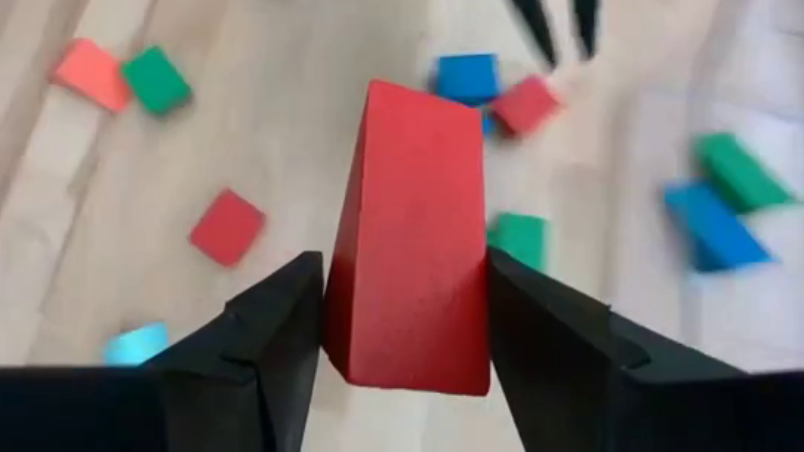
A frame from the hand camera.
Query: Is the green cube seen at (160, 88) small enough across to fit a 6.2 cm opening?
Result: yes
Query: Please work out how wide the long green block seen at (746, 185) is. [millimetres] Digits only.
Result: 34
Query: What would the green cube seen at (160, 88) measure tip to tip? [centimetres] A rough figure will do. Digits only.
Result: 4
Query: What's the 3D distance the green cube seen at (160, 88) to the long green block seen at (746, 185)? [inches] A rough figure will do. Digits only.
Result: 15
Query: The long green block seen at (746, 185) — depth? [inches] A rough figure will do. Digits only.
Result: 12
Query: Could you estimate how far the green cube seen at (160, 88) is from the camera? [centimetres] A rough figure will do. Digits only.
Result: 30
